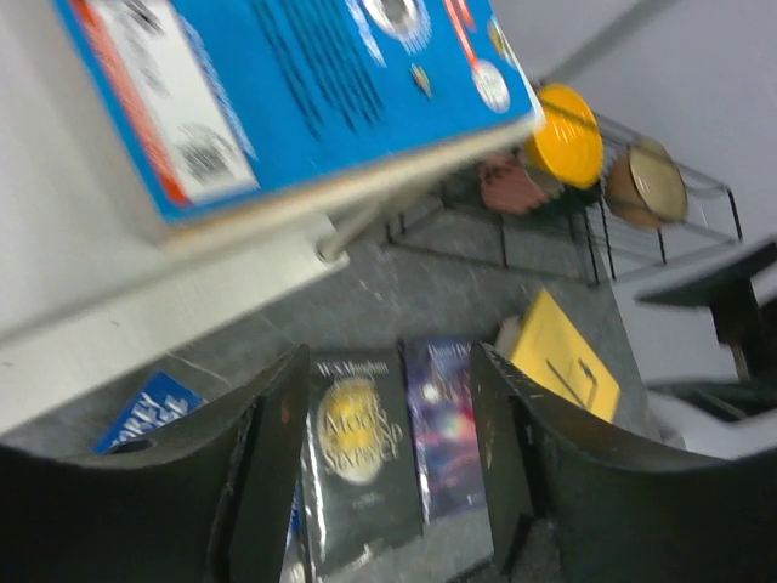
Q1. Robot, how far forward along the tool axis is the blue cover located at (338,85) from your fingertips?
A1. About 9.9 centimeters

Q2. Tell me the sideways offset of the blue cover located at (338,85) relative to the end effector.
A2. Left by 2.0 centimeters

